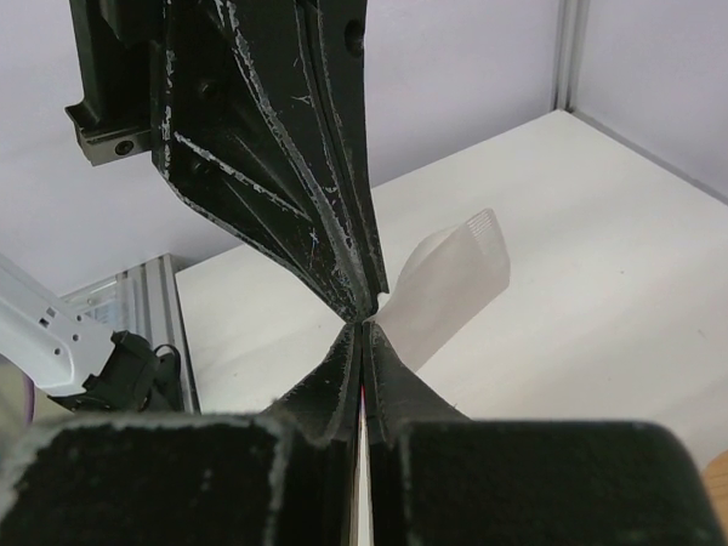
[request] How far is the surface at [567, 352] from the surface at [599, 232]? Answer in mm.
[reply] 196
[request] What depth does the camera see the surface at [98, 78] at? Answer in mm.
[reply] 133
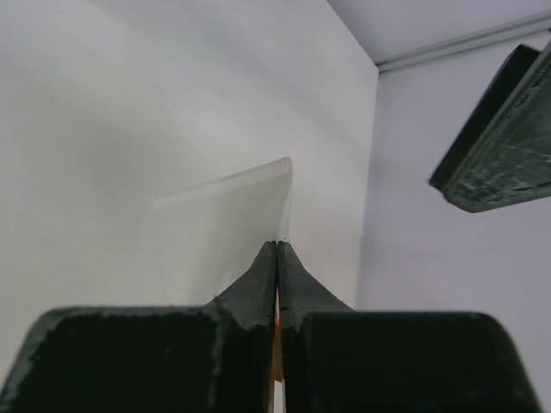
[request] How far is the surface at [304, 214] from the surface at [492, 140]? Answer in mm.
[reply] 484
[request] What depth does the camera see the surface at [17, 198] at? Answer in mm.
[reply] 277
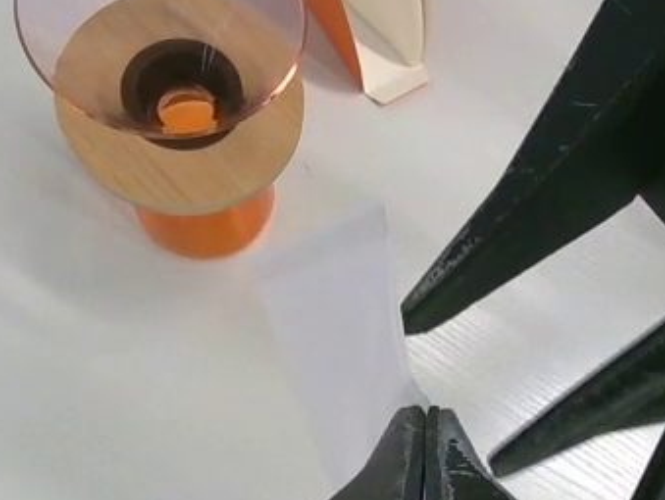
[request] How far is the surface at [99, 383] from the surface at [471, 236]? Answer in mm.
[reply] 379
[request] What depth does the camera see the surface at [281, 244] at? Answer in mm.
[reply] 530
